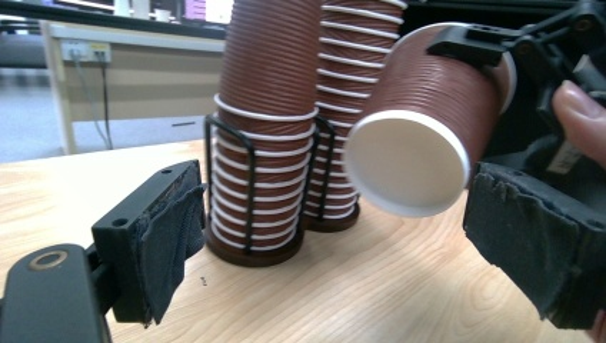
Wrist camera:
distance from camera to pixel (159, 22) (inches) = 43
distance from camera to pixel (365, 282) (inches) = 12
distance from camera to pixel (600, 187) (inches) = 6
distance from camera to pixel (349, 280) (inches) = 12
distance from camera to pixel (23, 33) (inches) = 99
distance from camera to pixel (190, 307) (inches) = 9
